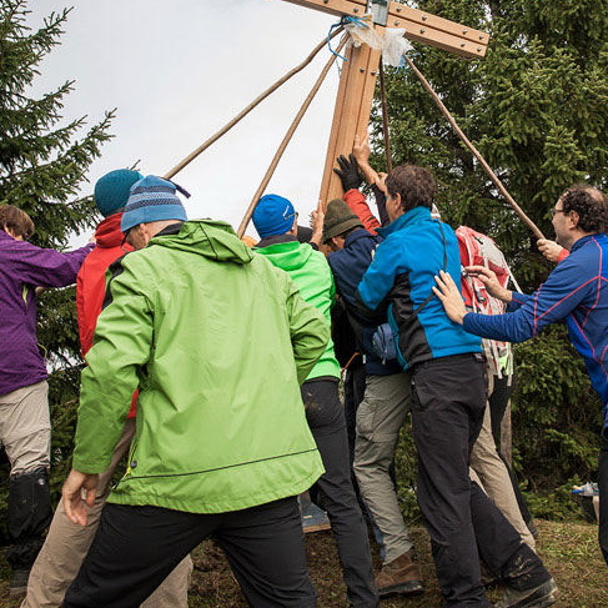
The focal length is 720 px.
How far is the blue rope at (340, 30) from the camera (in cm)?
460.9
